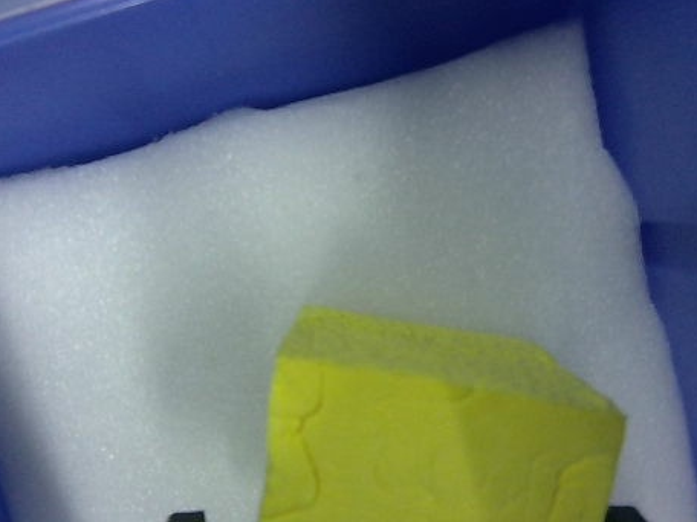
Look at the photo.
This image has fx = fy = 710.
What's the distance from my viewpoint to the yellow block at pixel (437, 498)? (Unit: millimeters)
Estimated at 117 millimeters.
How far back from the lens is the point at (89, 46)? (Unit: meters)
Close to 0.139 meters.
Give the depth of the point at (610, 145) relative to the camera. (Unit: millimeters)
About 172 millimeters.
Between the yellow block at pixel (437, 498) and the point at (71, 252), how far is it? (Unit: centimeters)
They're about 11.1 centimeters apart.
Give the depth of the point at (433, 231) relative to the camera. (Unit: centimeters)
17.6 centimeters.
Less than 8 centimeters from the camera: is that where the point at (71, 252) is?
no
